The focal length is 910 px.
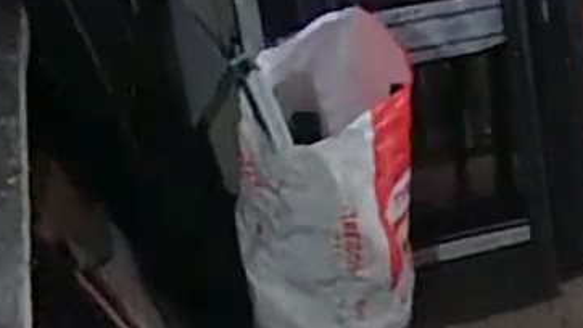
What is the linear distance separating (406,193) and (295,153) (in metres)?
0.294

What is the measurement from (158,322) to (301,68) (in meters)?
0.536

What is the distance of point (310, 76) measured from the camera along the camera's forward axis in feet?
5.318

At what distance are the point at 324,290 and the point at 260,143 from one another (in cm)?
31.5

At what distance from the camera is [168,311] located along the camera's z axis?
5.602ft

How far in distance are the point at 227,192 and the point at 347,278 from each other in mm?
509

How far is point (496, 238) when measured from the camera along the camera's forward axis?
7.185 ft

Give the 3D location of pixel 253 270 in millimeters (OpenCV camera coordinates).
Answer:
(-68, 193, 1639)

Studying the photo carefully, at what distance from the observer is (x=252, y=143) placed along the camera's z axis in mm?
1456

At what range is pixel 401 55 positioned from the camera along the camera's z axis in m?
1.782

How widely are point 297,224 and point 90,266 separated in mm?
338

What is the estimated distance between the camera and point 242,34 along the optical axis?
2.707 metres

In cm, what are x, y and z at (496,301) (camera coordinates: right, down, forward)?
(52.0, 34.8, 227.0)

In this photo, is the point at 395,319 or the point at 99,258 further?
the point at 395,319

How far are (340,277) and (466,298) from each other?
2.593 feet

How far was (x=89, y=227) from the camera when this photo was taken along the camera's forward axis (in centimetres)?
155.4

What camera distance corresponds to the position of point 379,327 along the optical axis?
1666 mm

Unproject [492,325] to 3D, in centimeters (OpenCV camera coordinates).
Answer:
(44.5, 35.9, 198.5)

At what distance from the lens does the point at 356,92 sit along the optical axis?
5.674 ft
